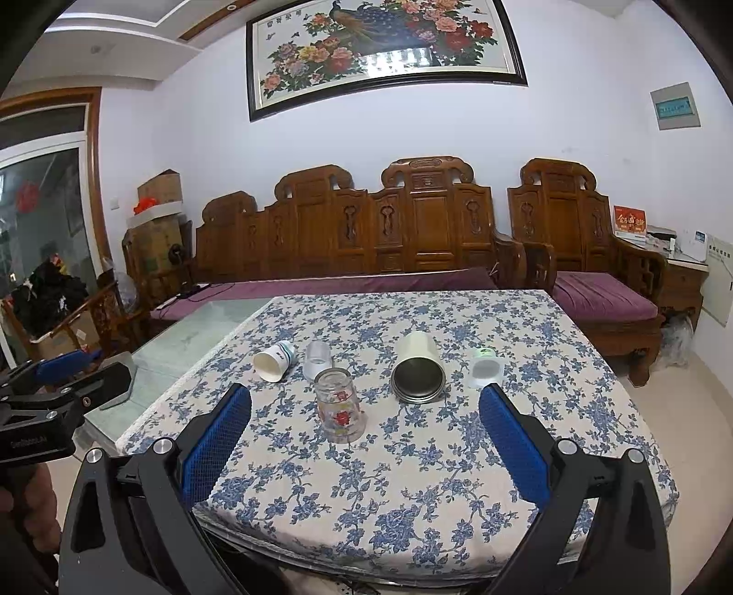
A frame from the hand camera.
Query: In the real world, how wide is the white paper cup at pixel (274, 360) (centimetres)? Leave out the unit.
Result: 6.6
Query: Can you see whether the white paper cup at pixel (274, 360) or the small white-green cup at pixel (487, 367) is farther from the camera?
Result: white paper cup
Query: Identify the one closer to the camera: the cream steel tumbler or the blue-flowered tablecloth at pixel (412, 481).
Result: blue-flowered tablecloth
